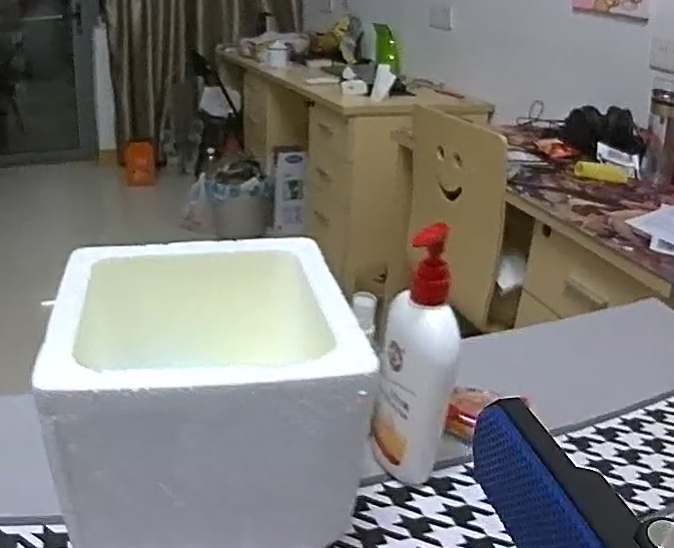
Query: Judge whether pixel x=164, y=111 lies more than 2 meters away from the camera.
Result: yes
